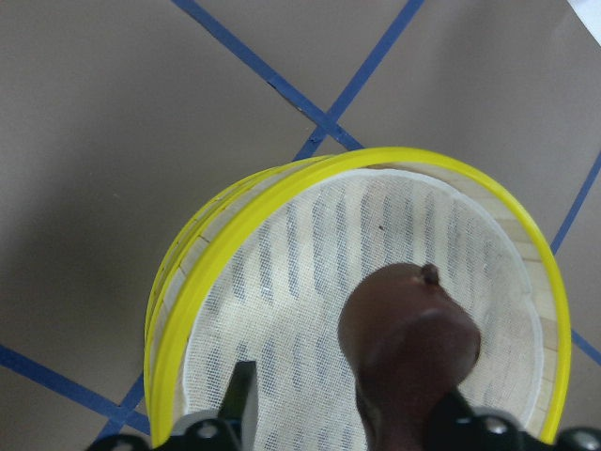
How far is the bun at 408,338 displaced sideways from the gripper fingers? 1.8 centimetres right
